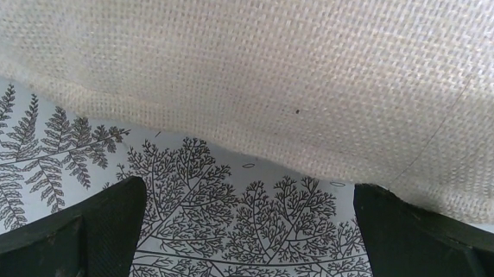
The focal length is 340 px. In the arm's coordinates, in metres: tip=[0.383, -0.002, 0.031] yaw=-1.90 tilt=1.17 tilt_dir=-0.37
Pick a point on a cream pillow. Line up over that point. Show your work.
Cream pillow: at (275, 46)
Where the gripper would land: (248, 184)
Error right in the picture: about -0.001 m
Error up in the picture: about 0.015 m
Picture right, in the arm's axes = (cos(yaw), sin(yaw)) = (cos(-1.90), sin(-1.90)) = (-0.323, -0.946)
Picture up, in the arm's axes = (-sin(yaw), cos(yaw)) = (0.946, -0.323)
Move = error right * picture right + error up * picture up = -0.001 * (-0.323, -0.946) + 0.015 * (0.946, -0.323) = (0.015, -0.004) m
Target = tip + move = (0.383, -0.002) + (0.015, -0.004) = (0.398, -0.006) m
Distance to move = sqrt(0.015^2 + (-0.004)^2) = 0.016 m
Lined up before the move (within 0.02 m)? 0.016 < 0.02, so yes
